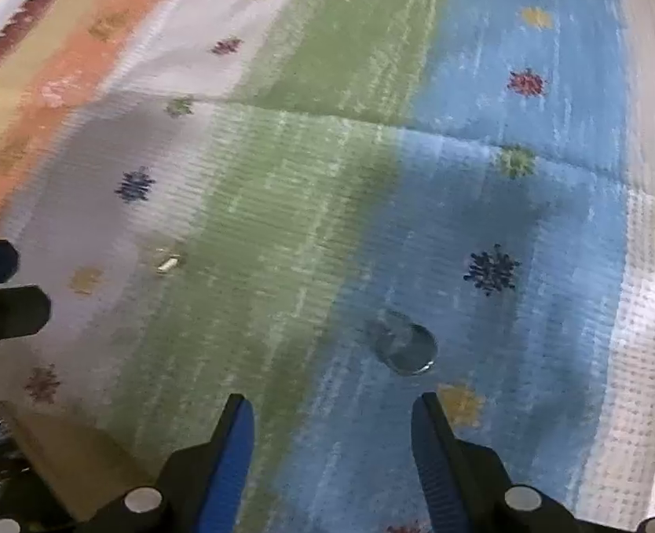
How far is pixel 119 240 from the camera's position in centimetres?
23.9

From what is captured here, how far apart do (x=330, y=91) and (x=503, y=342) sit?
16.1 cm

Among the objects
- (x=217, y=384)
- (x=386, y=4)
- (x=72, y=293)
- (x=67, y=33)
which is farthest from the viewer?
(x=67, y=33)

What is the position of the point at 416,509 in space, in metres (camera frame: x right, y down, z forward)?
(0.033, 0.091, 0.163)

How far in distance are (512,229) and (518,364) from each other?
6.1 centimetres

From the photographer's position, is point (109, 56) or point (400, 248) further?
point (109, 56)

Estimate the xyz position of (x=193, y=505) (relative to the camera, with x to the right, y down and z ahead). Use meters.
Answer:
(-0.024, 0.042, 0.077)

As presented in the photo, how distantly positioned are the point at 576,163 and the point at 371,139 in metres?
0.10

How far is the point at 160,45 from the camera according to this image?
306mm

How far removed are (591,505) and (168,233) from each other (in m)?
0.23

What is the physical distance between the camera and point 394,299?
20.2 centimetres

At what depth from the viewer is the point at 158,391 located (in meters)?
0.20

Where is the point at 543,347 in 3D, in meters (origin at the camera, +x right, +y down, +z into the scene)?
(0.087, 0.032, 0.180)

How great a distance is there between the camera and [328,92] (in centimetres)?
25.6

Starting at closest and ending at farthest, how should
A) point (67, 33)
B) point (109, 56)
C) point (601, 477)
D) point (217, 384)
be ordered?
point (601, 477), point (217, 384), point (109, 56), point (67, 33)

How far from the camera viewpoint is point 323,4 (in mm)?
293

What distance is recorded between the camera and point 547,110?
22.7 centimetres

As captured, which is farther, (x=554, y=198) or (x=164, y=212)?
(x=164, y=212)

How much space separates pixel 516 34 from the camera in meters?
0.25

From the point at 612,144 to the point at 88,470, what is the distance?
0.28 metres

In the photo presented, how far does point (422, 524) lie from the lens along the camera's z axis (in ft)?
0.52

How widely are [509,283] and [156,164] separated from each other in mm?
194

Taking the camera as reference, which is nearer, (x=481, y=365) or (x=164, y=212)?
(x=481, y=365)
